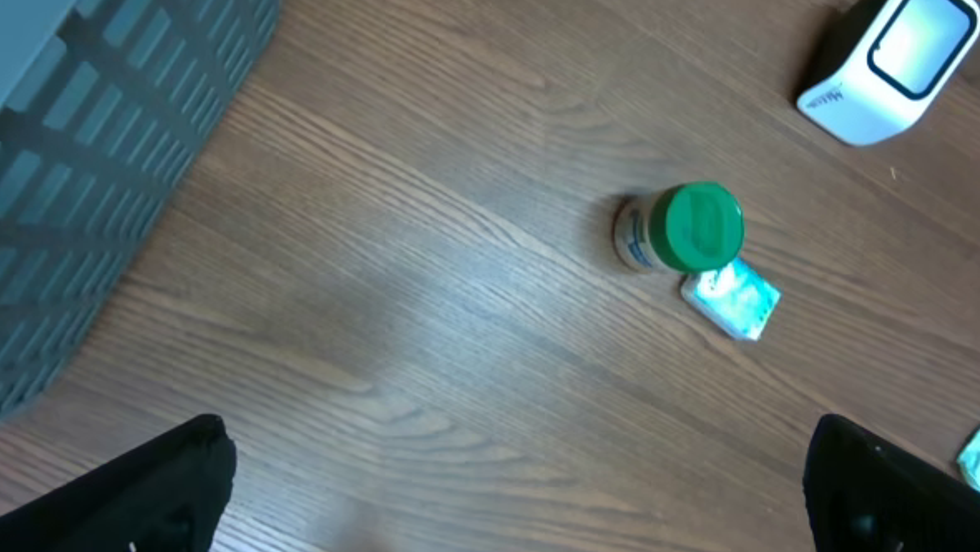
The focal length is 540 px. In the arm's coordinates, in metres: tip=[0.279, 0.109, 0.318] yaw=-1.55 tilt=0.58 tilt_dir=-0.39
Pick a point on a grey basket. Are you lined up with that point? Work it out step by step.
Grey basket: at (113, 40)
Spot straight below the gripper: (384, 328)
Error right in the image ~ -0.110 m
Error up in the image ~ 0.115 m
Image right, in the arm's axes = (cos(yaw), sin(yaw)) = (cos(-1.55), sin(-1.55)) = (0.021, -1.000)
Image up, in the arm's axes = (-sin(yaw), cos(yaw)) = (1.000, 0.021)
Move = error right * image right + error up * image up = -0.110 * (0.021, -1.000) + 0.115 * (1.000, 0.021) = (0.113, 0.112) m
New position = tip + move = (0.279, 0.109) + (0.113, 0.112) = (0.392, 0.221) m
Length of the move = sqrt(0.113**2 + 0.112**2) = 0.159 m
Lined up (within 0.02 m)? 0.159 >= 0.02, so no
